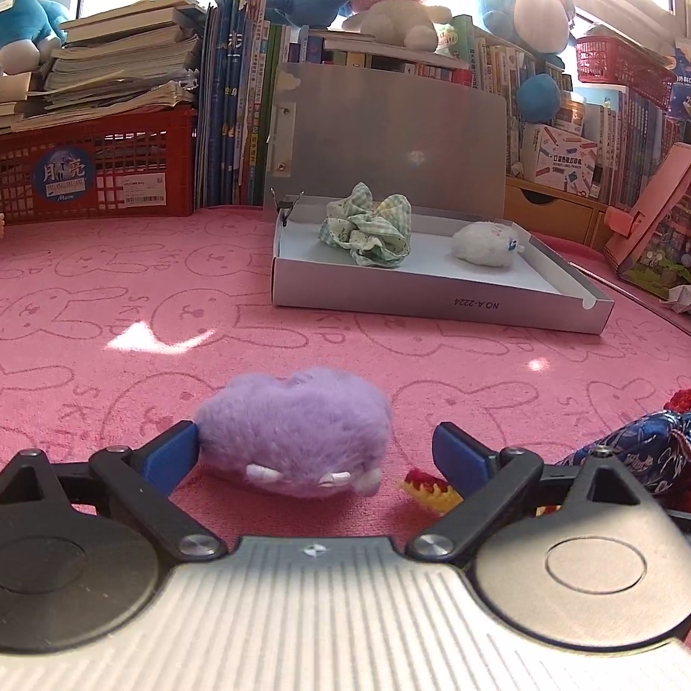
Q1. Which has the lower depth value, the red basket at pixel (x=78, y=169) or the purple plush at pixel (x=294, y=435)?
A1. The purple plush

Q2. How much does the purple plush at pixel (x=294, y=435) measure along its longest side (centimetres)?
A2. 6.8 centimetres

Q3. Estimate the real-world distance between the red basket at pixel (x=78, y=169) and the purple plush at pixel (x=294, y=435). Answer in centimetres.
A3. 49.7 centimetres

